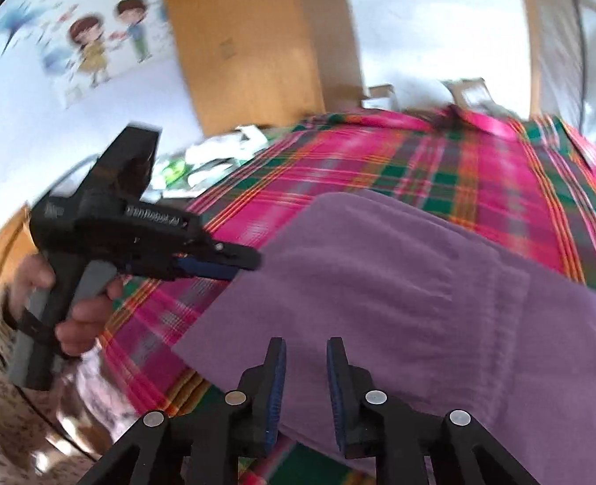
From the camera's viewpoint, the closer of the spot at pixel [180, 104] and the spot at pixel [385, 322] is the spot at pixel [385, 322].
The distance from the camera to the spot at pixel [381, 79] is 4.3 feet.
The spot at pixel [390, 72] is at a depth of 4.1 feet.
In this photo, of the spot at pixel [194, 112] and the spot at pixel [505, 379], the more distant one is the spot at pixel [194, 112].
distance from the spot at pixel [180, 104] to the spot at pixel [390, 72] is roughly 3.9 feet
